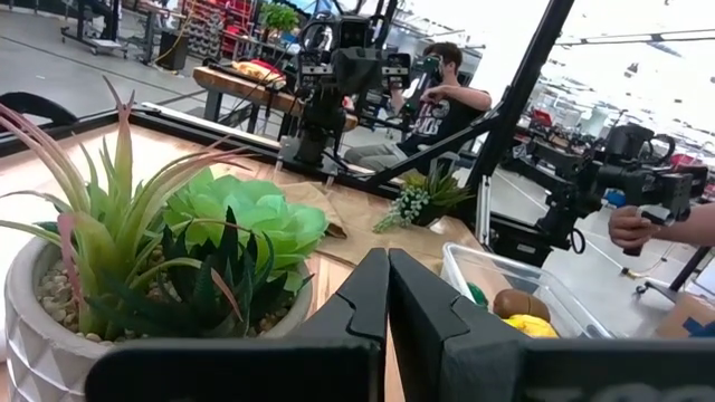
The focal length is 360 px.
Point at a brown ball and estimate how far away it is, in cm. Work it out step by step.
Position in the image: (515, 302)
Endpoints: (493, 303), (546, 306)
Size in the image = √((546 - 493)² + (306 - 303)²) = 53 px
Real size ≈ 6.4 cm
Depth = focal length × real size / size in the image = 360 × 6.4 / 53 = 43.5 cm
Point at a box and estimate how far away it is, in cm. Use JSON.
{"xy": [688, 322], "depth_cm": 259.7}
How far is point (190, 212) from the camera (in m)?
0.15
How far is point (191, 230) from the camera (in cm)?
14.4
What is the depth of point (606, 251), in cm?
428.5
